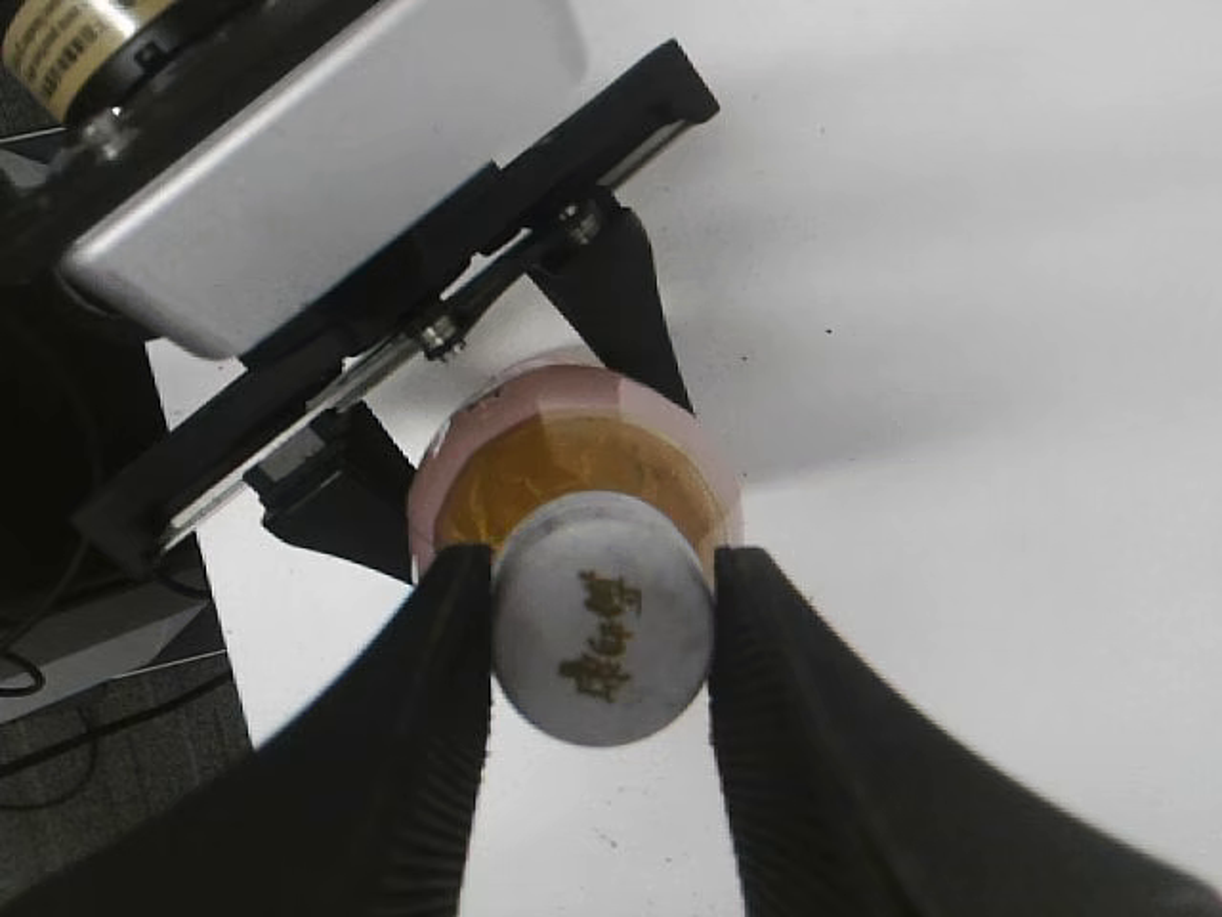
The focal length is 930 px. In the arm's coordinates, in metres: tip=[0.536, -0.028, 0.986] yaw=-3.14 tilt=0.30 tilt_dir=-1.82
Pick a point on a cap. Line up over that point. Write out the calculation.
Cap: pixel (602, 616)
Going straight down, the gripper lands at: (606, 620)
Offset right in the image ≈ -0.002 m
Offset up in the image ≈ 0.005 m
Image right, in the arm's axes = (cos(yaw), sin(yaw)) = (cos(-3.14), sin(-3.14)) = (-1.000, -0.002)
Image up, in the arm's axes = (-sin(yaw), cos(yaw)) = (0.002, -1.000)
Move = offset right × image right + offset up × image up = -0.002 × (-1.000, -0.002) + 0.005 × (0.002, -1.000) = (0.002, -0.005) m
Goal = tip + move = (0.536, -0.028) + (0.002, -0.005) = (0.538, -0.033) m
Distance to move = √(0.002² + (-0.005)²) = 0.005 m
Already lined up (within 0.02 m)? 0.005 < 0.02, so yes
